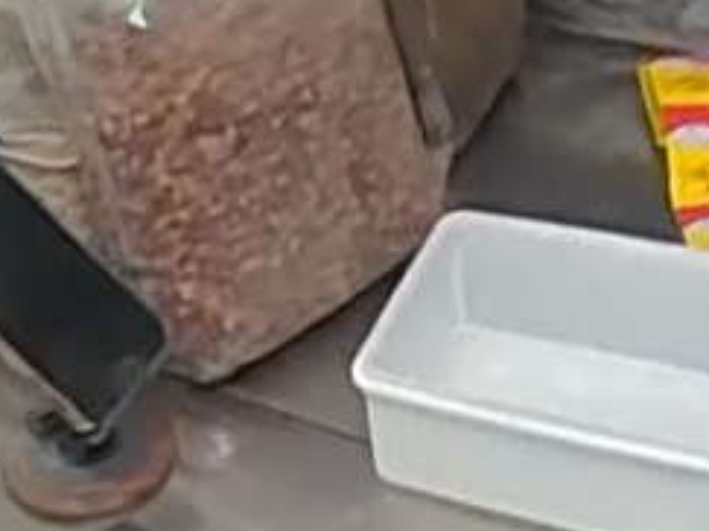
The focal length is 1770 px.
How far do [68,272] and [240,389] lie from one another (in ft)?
0.76

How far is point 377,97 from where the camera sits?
0.98 metres

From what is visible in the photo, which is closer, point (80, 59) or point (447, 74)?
point (80, 59)

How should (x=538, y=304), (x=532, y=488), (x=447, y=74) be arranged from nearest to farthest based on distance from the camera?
(x=532, y=488), (x=538, y=304), (x=447, y=74)

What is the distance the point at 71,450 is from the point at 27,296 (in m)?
0.25

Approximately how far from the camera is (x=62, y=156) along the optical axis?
3.239 ft

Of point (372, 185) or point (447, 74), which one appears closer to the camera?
point (372, 185)

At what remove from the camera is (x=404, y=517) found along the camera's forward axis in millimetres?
908

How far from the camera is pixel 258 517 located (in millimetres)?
944

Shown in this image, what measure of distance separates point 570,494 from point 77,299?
1.396 feet

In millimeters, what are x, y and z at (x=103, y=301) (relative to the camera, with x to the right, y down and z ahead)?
(-169, 25, 1186)

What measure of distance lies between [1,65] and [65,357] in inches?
11.17

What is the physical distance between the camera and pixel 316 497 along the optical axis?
936 mm

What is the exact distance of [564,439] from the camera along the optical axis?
0.85 metres

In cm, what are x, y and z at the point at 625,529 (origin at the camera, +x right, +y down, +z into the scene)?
(12.9, 12.6, 87.3)

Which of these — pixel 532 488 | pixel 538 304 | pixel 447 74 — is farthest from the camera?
pixel 447 74

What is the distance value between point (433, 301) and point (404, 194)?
0.230 feet

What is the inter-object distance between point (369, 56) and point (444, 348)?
16.5 cm

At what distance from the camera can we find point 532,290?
964 mm

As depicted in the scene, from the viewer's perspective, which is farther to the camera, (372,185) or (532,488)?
(372,185)

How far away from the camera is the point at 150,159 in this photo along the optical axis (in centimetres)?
91.6

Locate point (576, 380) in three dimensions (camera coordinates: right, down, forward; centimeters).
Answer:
(11.4, 5.9, 93.7)

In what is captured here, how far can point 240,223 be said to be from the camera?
3.070 ft
